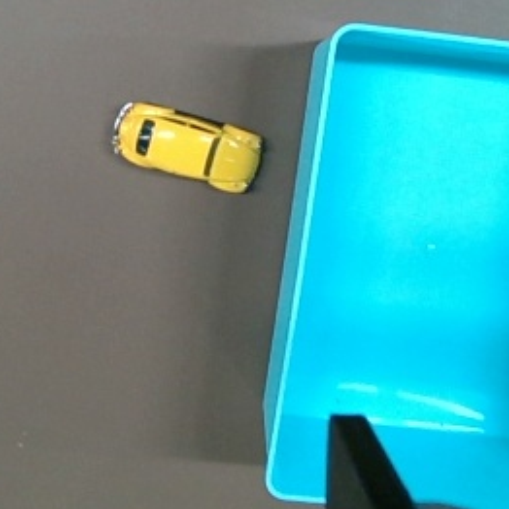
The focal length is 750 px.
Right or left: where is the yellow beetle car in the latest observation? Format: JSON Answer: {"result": "left"}
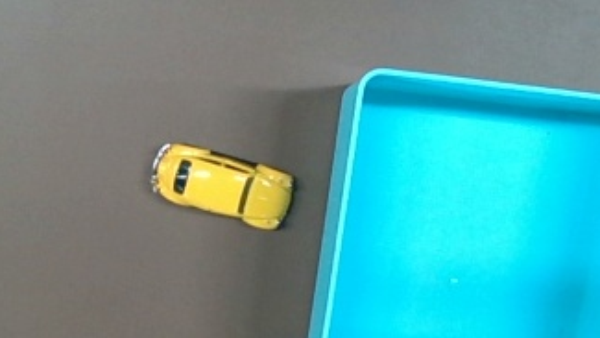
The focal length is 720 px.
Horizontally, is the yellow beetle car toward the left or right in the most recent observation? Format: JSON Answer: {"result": "left"}
